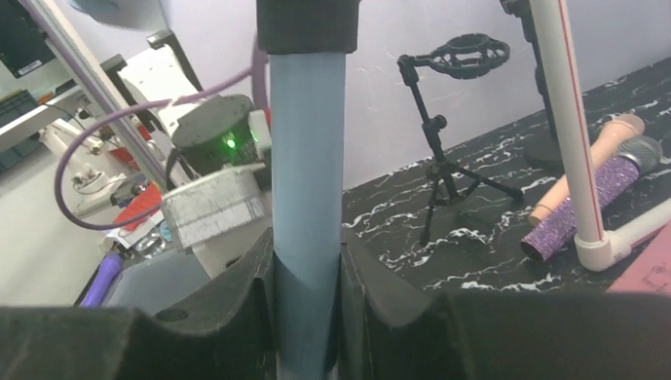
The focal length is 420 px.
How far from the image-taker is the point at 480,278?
1.872ft

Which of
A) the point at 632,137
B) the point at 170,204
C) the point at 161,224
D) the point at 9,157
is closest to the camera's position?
the point at 170,204

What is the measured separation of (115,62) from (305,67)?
455 mm

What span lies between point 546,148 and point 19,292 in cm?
268.6

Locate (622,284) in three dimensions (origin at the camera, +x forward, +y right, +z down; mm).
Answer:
(478, 315, 103)

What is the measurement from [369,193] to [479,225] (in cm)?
25.9

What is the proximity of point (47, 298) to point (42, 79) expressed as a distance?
150.7 cm

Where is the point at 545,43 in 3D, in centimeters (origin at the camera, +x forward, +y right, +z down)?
(36.4, 18.0, -12.5)

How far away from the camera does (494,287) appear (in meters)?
0.55

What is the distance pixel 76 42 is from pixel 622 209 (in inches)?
36.67

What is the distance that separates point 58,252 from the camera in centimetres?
258.7

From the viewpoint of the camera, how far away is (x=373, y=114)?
0.88 meters

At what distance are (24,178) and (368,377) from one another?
316.4cm

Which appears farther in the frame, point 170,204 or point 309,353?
point 170,204

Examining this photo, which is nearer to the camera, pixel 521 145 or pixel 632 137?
pixel 632 137

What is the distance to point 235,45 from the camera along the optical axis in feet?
2.59

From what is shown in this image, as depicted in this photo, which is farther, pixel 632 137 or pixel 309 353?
pixel 632 137

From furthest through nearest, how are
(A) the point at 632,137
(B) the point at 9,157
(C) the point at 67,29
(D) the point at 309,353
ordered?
(B) the point at 9,157 > (C) the point at 67,29 > (A) the point at 632,137 > (D) the point at 309,353

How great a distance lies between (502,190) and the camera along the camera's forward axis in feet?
2.16

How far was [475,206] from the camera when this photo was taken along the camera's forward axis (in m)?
0.69

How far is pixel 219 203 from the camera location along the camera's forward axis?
0.578 feet

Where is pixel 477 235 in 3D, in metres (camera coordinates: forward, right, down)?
(0.635, 0.209, 0.067)

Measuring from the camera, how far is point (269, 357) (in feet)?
0.37
